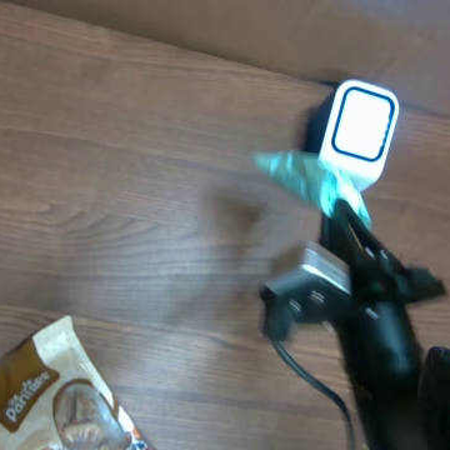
How far is the tan bag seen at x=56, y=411 from where the fingertips are? No need to be exact.
37 centimetres
